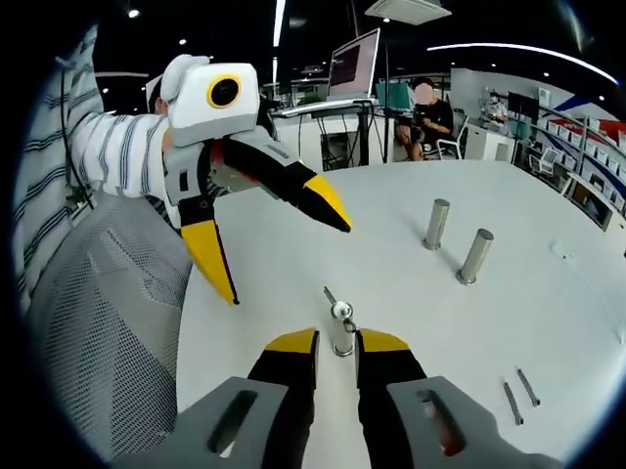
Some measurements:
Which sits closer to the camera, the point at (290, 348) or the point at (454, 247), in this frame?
the point at (290, 348)
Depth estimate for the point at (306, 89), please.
430.5 centimeters
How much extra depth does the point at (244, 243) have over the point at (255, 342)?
12.0 centimeters
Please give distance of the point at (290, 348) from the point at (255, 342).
9.9 centimeters
